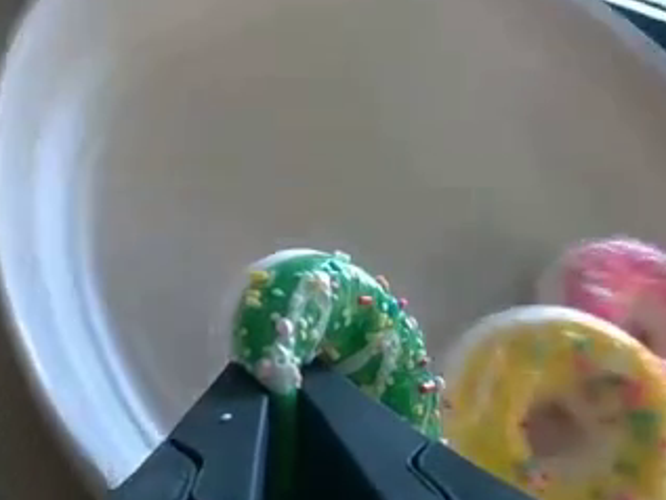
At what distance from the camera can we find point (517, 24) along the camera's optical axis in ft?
0.742

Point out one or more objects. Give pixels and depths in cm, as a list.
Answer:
- yellow mini donut (568, 417): 14.6 cm
- green mini donut (330, 330): 10.8 cm

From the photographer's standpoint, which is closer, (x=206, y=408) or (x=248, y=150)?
(x=206, y=408)

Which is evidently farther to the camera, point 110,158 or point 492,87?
point 492,87

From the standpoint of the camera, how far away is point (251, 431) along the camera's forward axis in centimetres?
7.6

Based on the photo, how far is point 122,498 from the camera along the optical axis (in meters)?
0.059

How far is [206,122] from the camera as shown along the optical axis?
182 millimetres

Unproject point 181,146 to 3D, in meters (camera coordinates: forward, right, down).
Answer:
(0.175, -0.040, -0.027)

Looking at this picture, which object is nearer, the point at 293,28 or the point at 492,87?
the point at 293,28

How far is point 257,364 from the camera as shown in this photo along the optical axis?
0.311 feet

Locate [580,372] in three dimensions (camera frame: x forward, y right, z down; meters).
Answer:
(0.147, 0.049, 0.025)

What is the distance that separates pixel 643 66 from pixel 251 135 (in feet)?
0.416

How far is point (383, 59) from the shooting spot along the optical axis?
214 millimetres

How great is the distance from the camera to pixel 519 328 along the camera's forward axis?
147 millimetres

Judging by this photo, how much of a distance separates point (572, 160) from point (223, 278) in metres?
0.123

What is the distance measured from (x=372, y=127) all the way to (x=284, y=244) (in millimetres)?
55

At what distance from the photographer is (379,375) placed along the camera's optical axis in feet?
0.370
